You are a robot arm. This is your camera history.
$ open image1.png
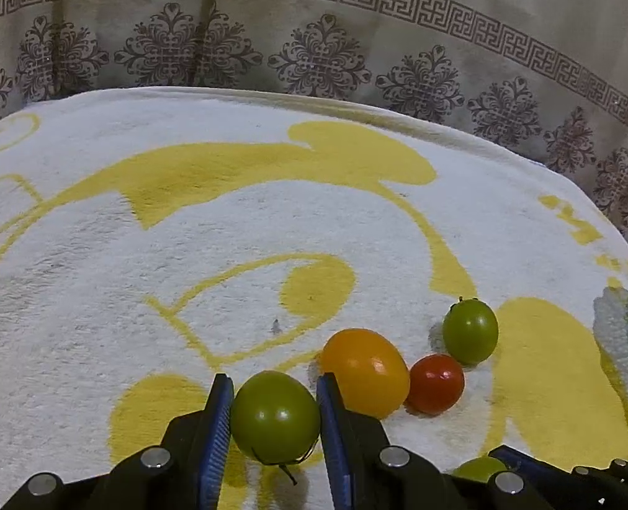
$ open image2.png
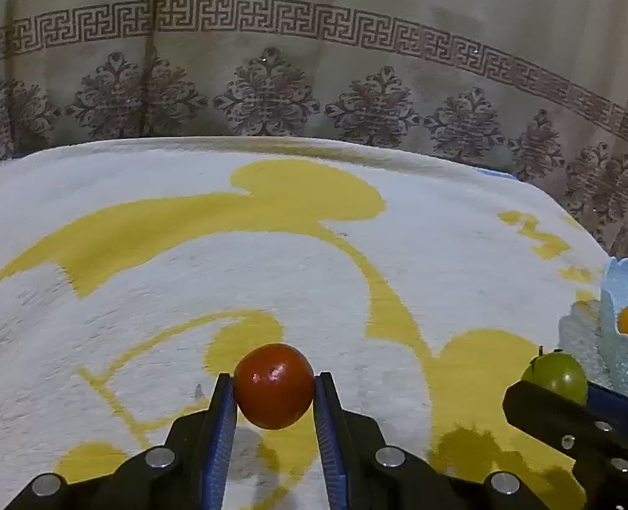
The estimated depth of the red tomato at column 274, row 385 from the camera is 0.109 metres.
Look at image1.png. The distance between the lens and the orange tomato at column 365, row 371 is 0.152 metres.
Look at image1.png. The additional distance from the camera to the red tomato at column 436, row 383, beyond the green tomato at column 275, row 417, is 0.063 metres.
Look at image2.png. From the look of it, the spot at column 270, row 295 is 0.249 metres from the camera.
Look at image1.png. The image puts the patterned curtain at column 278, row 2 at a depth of 0.394 metres.
